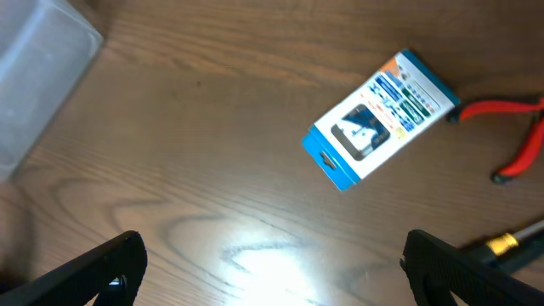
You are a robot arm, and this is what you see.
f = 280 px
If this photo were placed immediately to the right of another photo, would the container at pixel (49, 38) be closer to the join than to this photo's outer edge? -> yes
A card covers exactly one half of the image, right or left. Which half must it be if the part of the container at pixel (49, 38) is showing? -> right
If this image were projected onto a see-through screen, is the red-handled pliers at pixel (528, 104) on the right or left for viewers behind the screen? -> left
